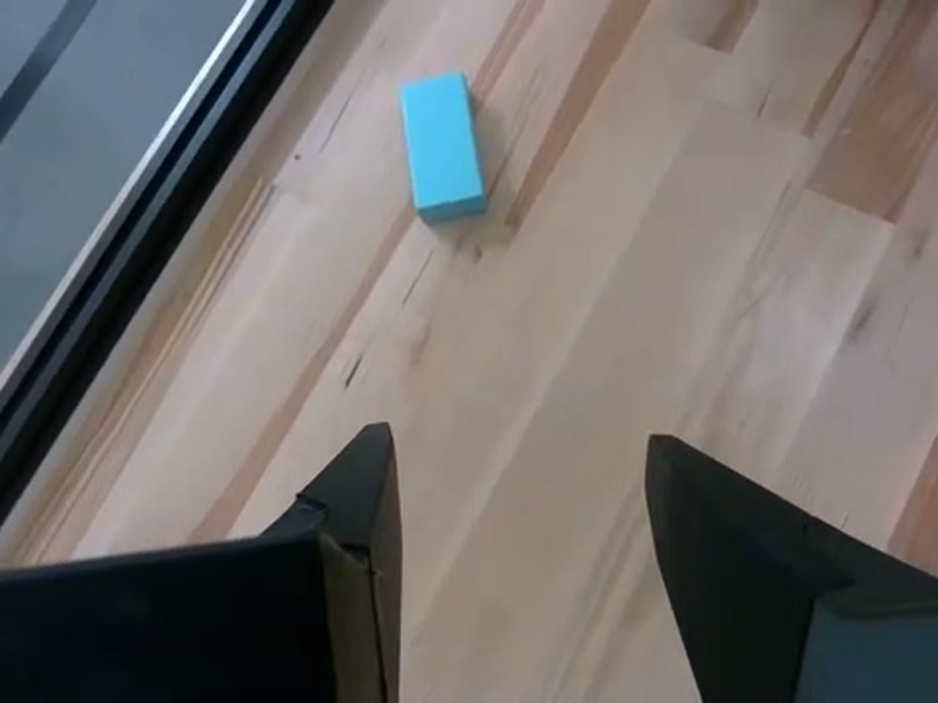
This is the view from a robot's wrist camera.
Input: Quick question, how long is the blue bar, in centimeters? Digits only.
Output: 6.3
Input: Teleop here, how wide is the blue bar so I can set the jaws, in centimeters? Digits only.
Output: 3.0
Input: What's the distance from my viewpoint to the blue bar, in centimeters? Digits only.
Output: 26.3
